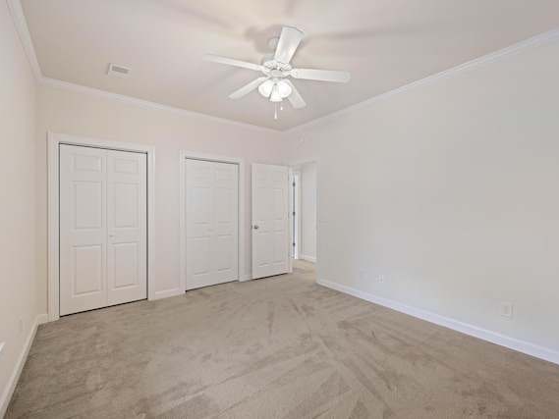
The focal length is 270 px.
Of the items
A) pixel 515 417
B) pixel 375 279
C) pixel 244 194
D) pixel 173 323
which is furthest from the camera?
pixel 244 194

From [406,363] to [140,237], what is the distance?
11.0ft

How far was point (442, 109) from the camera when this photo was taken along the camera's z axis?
9.58 ft

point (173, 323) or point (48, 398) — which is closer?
point (48, 398)

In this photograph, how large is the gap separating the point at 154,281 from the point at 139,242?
567mm

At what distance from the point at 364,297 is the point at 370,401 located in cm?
203

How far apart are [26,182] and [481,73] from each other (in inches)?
172

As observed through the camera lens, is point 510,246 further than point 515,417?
Yes

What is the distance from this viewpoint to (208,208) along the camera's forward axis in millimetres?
4322

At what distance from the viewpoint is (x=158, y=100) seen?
3.64 metres

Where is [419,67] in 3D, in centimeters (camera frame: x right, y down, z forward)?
(141, -144, 277)

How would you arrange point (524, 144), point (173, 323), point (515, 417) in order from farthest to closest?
1. point (173, 323)
2. point (524, 144)
3. point (515, 417)

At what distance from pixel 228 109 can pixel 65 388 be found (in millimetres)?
3450

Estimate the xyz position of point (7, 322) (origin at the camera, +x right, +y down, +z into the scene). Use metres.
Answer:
(-1.78, 0.74, 1.80)

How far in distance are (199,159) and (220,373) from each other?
3038mm

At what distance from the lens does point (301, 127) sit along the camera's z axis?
187 inches

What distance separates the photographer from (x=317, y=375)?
205 cm

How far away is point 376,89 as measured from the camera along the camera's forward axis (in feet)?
10.8

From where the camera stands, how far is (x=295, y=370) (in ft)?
6.93

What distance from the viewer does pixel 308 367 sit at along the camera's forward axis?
215 cm

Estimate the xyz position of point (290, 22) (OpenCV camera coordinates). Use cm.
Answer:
(8, -143, 209)

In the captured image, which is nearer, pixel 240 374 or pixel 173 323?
pixel 240 374

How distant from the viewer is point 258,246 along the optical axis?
15.7ft
